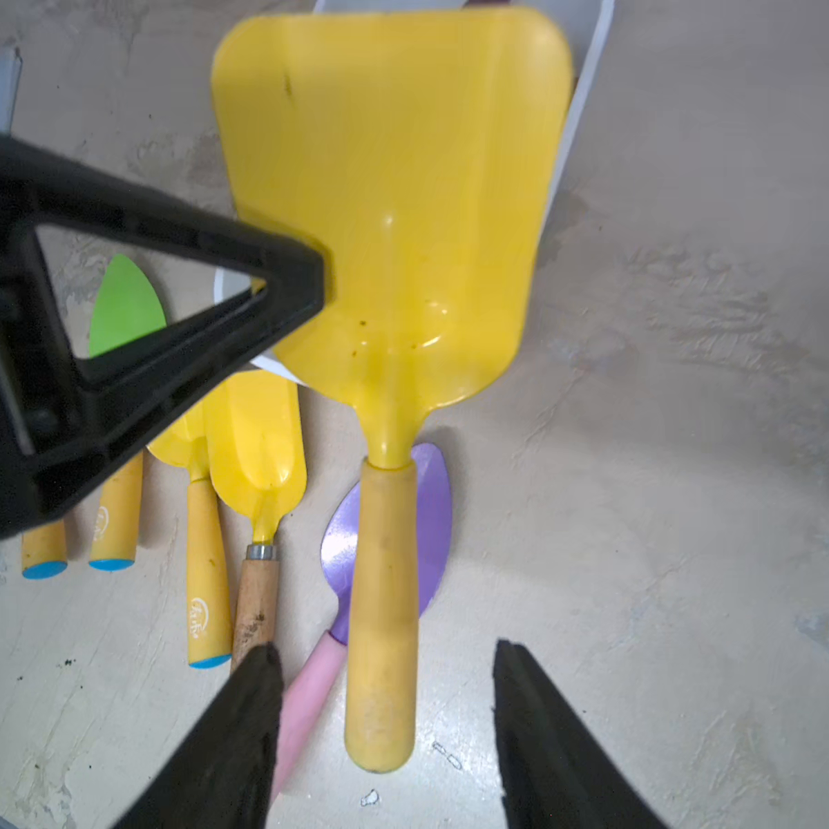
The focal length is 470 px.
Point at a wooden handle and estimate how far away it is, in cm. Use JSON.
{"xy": [385, 597], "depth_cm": 13.3}
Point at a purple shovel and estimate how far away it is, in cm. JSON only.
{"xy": [306, 695], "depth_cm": 25.6}
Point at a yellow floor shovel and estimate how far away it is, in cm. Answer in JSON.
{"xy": [389, 122], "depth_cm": 11.0}
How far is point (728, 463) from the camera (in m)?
0.236
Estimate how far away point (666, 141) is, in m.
0.272
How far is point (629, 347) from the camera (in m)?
0.258
